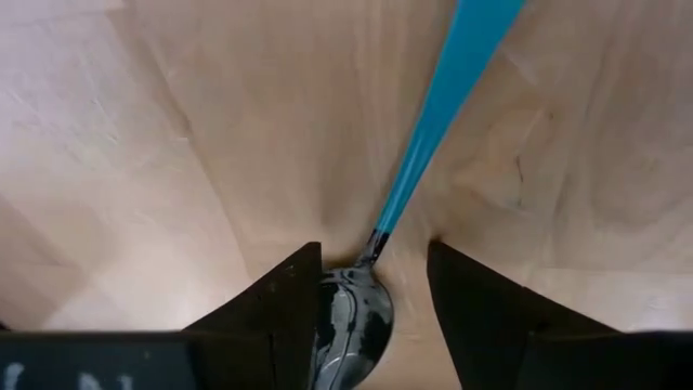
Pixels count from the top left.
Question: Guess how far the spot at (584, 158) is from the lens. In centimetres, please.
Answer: 8.2 cm

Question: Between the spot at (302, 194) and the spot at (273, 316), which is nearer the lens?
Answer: the spot at (273, 316)

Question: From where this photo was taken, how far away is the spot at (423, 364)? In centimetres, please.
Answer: 16.9 cm

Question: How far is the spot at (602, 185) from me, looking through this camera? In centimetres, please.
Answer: 8.6 cm

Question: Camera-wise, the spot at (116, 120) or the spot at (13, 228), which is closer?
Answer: the spot at (116, 120)

